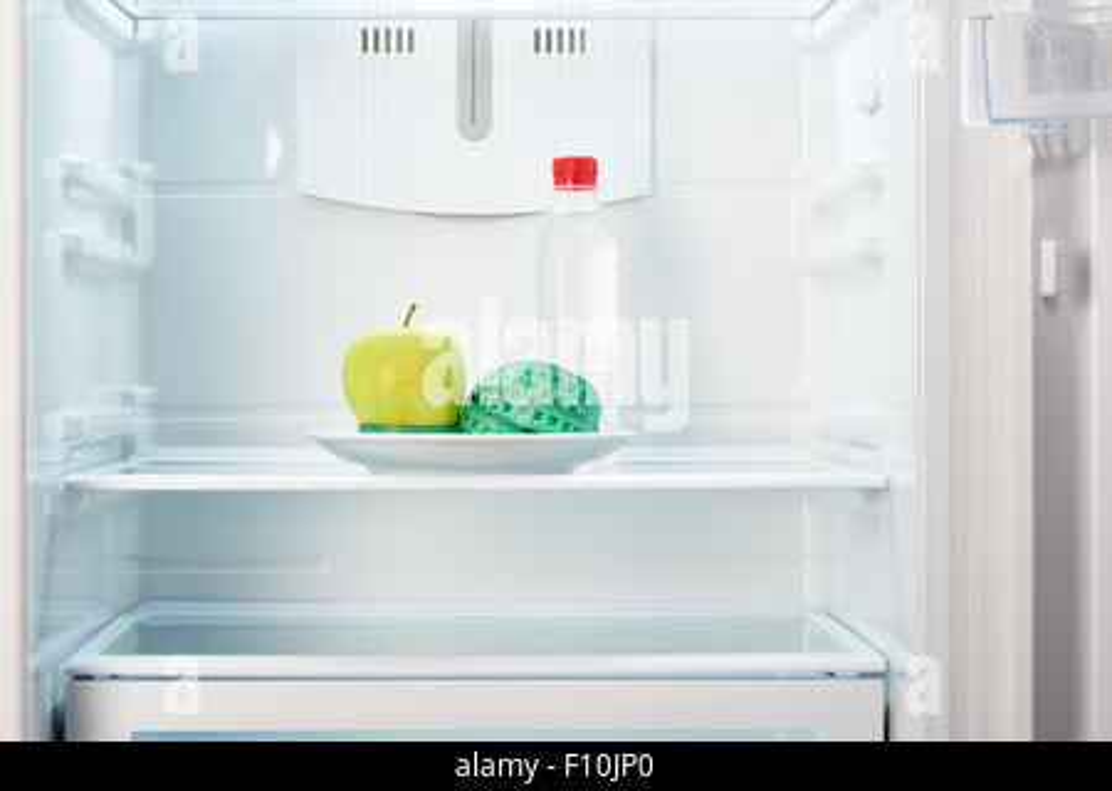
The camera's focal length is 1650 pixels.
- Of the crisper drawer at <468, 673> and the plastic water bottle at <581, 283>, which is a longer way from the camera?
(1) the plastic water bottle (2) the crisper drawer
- (1)
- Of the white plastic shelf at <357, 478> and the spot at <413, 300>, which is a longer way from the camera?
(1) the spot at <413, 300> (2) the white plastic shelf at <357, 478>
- (1)
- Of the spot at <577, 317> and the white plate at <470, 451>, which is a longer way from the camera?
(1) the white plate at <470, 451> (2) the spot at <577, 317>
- (2)
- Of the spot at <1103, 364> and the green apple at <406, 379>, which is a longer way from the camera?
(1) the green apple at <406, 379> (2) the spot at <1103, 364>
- (1)
